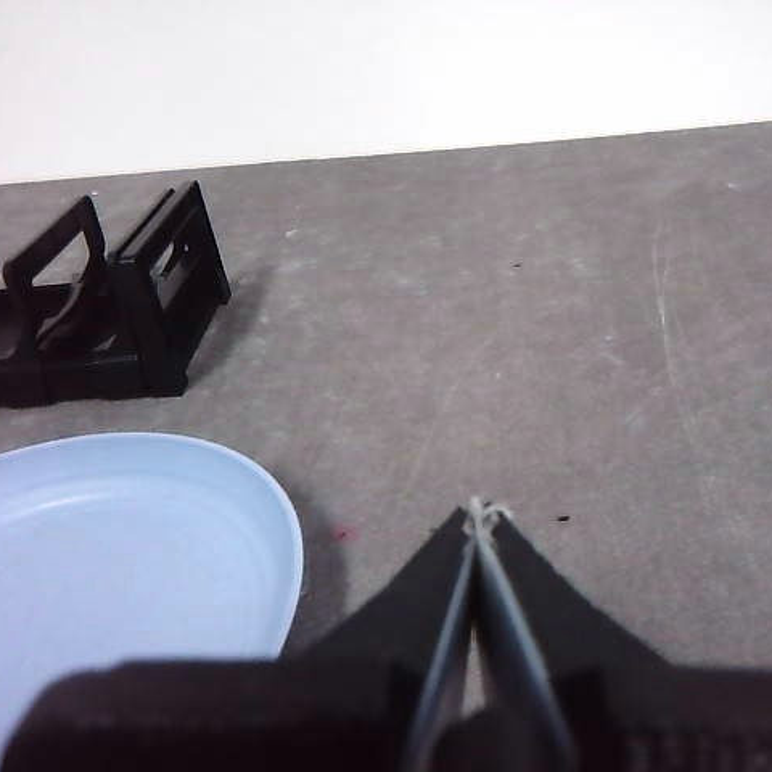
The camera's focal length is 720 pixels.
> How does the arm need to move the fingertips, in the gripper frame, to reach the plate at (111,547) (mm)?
149 mm left, 95 mm down and 134 mm forward
